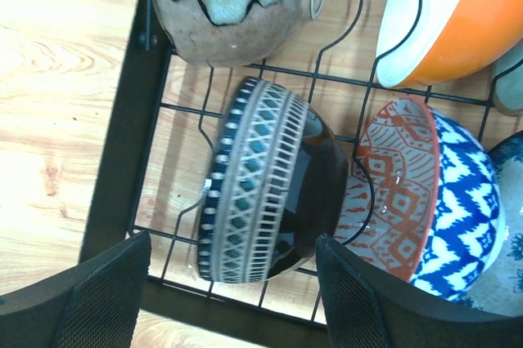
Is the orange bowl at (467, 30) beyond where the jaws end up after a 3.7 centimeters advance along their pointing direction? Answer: Yes.
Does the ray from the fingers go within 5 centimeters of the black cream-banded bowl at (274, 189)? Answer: Yes.
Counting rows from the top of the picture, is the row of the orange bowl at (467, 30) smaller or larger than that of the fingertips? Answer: Smaller.
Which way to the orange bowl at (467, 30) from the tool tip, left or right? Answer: Right.
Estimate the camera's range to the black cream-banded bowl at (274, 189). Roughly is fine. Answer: 15 centimeters.
